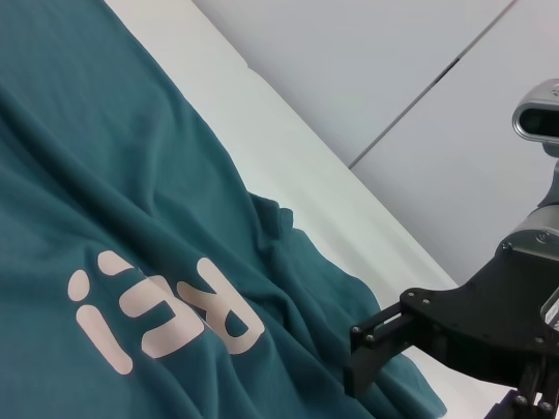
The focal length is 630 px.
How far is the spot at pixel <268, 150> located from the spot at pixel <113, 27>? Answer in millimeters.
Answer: ~196 millimeters.
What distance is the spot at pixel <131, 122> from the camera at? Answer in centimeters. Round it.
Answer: ~45 centimeters.
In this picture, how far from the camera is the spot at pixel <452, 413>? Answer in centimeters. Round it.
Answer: ~49 centimeters.
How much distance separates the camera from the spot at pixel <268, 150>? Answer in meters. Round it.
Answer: ~0.66 meters.
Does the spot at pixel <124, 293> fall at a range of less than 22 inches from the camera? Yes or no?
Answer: Yes.
